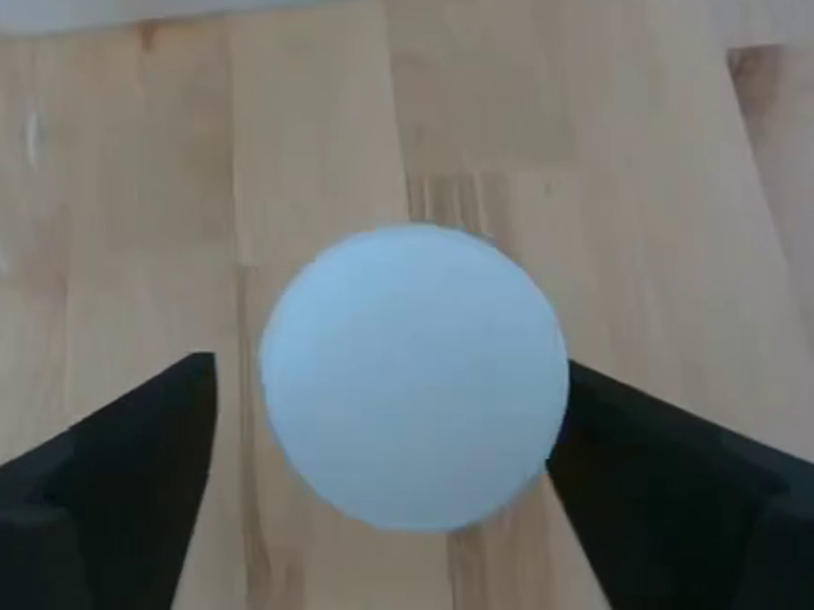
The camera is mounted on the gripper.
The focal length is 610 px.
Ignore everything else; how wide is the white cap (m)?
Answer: 0.044
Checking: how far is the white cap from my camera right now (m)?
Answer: 0.089
